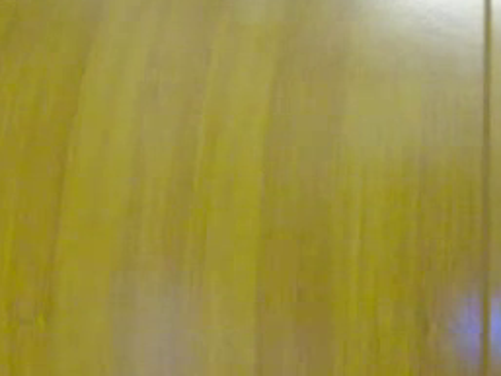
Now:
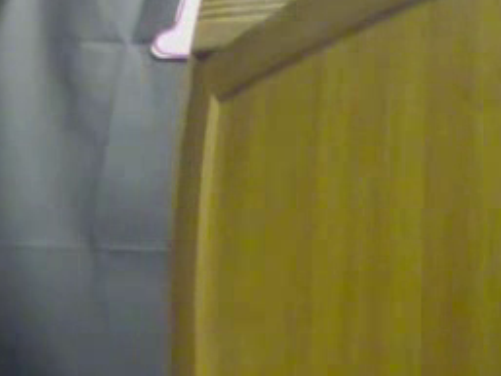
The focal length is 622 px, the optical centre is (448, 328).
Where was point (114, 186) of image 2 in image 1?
hidden
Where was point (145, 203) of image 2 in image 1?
hidden
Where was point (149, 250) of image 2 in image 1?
hidden
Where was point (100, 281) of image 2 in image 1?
out of view
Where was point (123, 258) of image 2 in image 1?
hidden
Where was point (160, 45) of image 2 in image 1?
hidden
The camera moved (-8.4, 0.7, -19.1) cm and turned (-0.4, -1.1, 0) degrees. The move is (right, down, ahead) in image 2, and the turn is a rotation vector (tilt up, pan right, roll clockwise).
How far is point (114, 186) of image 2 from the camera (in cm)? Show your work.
In image 1: hidden, so can't triangulate
Depth ≈ 93.1 cm
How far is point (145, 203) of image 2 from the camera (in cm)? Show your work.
In image 1: hidden, so can't triangulate
Depth ≈ 94.7 cm
